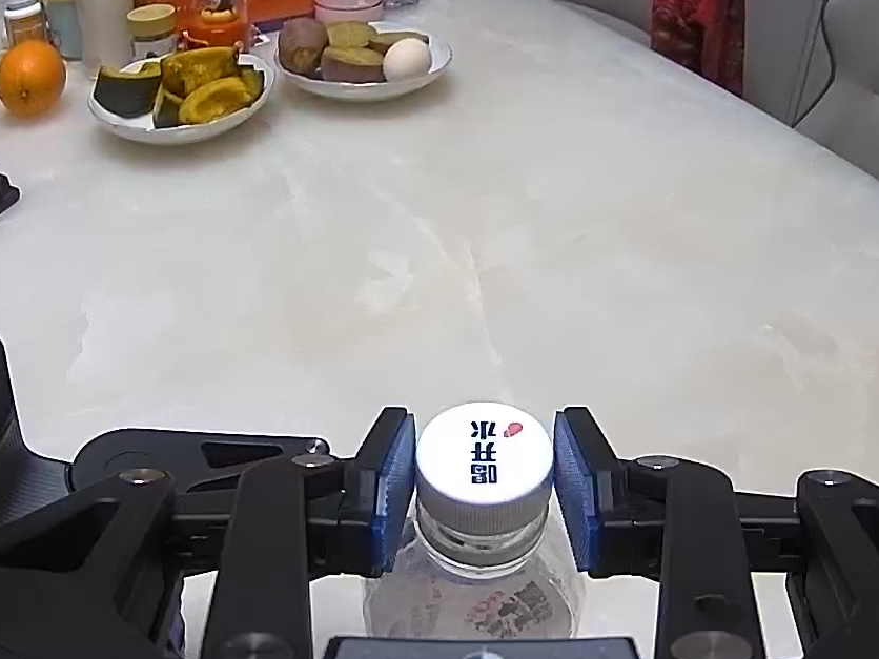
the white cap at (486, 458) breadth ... 0.9 inches.
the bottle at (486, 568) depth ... 5.2 inches.
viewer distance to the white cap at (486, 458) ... 5.0 inches.
